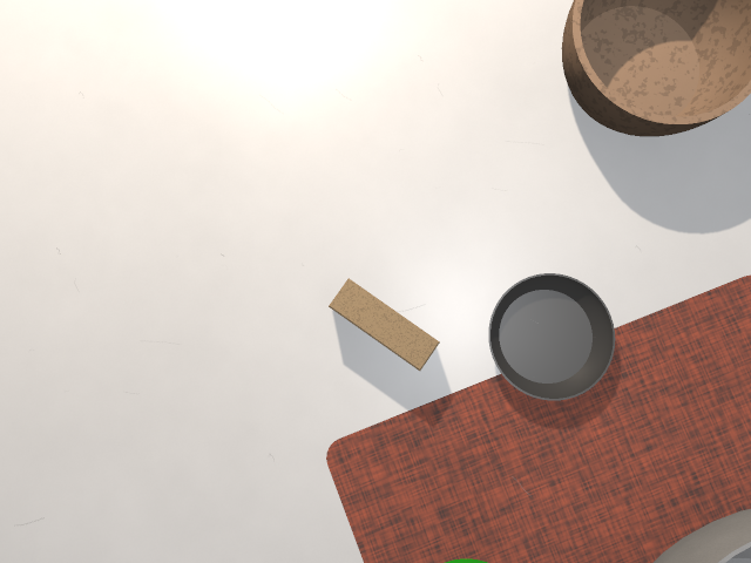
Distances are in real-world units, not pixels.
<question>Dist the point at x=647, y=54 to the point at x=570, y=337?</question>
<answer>17.1 cm</answer>
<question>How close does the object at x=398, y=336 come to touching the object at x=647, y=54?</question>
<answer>14.8 cm</answer>
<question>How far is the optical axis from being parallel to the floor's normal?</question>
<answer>6 degrees</answer>
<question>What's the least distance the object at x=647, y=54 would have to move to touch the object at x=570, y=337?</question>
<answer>8.4 cm</answer>
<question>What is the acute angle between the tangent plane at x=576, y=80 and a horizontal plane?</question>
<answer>82 degrees</answer>
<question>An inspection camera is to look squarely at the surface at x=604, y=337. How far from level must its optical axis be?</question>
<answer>34 degrees</answer>
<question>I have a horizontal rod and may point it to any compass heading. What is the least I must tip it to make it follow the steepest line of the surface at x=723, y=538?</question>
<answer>84 degrees</answer>
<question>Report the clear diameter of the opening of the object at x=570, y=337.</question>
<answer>6.6 cm</answer>
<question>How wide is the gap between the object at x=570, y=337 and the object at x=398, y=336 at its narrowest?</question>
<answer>2.7 cm</answer>
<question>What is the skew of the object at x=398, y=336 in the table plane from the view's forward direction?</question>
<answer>57 degrees</answer>
